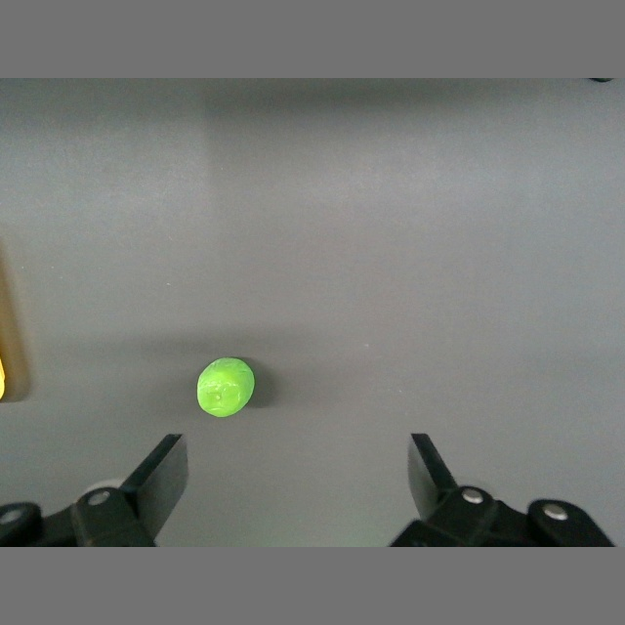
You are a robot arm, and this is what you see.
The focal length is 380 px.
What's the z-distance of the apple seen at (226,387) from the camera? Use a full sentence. The apple seen at (226,387) lies at roughly 48.9 cm from the camera.
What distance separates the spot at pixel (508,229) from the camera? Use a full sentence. The depth of the spot at pixel (508,229) is 50.5 cm.
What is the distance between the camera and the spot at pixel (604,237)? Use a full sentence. The image puts the spot at pixel (604,237) at a depth of 50.5 cm.
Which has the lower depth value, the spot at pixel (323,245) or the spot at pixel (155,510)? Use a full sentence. The spot at pixel (323,245) and the spot at pixel (155,510) differ in depth, and the closer of them is the spot at pixel (155,510).
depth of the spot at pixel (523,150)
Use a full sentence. The distance from the camera to the spot at pixel (523,150) is 48.3 cm.
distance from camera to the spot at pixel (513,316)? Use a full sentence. In this image, the depth of the spot at pixel (513,316) is roughly 53.1 cm.
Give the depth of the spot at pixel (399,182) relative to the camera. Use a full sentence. The spot at pixel (399,182) is at a depth of 49.4 cm.
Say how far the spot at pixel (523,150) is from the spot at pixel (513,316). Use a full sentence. The direct distance between the spot at pixel (523,150) and the spot at pixel (513,316) works out to 22.0 cm.
